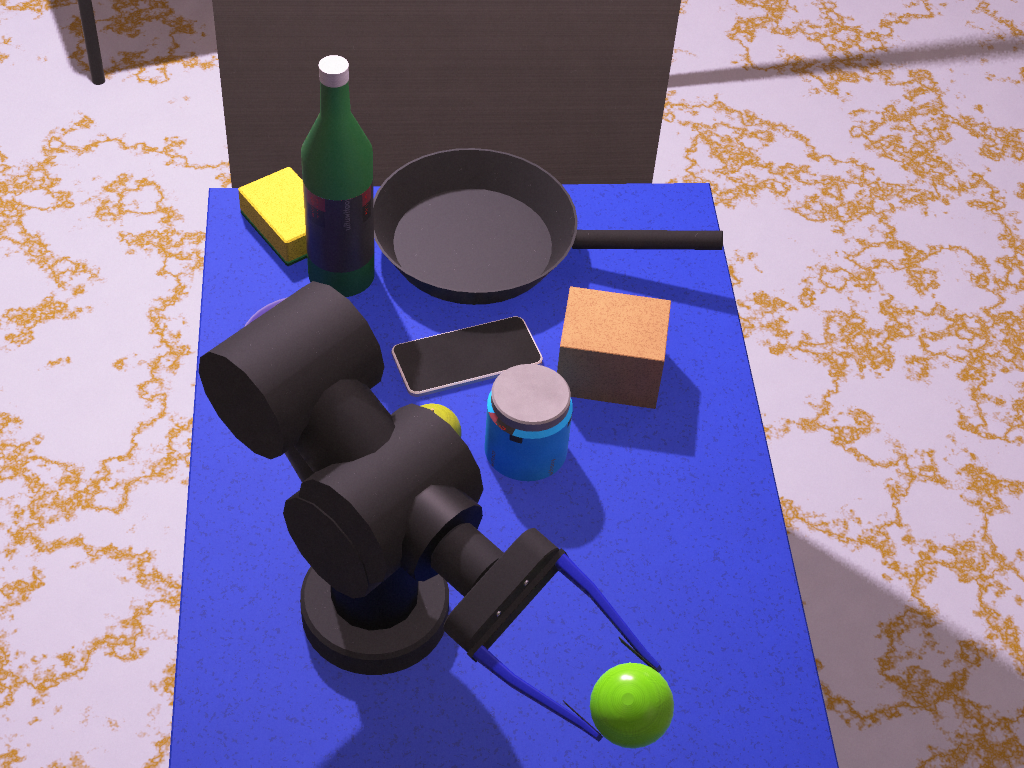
The bottle @ column 338, row 189 sits 1.72 metres from the camera.
The camera sees the phone @ column 464, row 356 at a depth of 1.79 metres.
The vector from the pan @ column 492, row 226 to the bottle @ column 338, row 189 has a length of 0.26 metres.
